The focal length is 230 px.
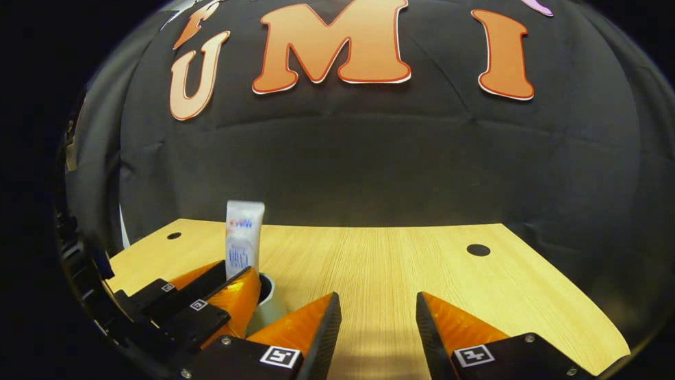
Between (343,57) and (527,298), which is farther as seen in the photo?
(343,57)

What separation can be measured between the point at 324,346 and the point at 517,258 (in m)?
0.416

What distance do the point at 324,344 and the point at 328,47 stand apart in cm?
52.3

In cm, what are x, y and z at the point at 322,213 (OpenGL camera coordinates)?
(-3.7, -6.5, -54.3)

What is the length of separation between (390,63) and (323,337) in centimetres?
48.3

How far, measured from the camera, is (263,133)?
491 mm

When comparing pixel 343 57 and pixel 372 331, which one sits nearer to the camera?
pixel 372 331

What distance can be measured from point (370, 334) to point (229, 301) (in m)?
0.169

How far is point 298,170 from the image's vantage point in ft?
1.678

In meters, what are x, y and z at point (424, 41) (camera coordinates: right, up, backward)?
(0.161, 0.361, -0.333)

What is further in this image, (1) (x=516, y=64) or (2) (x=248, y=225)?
(1) (x=516, y=64)

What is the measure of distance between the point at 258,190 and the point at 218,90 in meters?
0.333

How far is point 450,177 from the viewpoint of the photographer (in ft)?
1.462

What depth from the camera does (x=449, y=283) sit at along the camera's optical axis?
0.279m

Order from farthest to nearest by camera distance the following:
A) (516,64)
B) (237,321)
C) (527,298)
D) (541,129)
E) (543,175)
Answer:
(543,175) → (541,129) → (516,64) → (527,298) → (237,321)

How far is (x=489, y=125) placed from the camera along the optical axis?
1.232 feet

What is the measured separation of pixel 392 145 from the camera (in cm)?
44.5

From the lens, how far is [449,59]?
33.8cm

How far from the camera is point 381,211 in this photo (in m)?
0.511

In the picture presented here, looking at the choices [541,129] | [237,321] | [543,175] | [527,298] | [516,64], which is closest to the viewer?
[237,321]

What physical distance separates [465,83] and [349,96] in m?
0.250

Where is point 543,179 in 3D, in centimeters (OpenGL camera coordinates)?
(52.2, 4.3, -38.0)

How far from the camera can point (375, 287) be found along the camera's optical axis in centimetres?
30.0
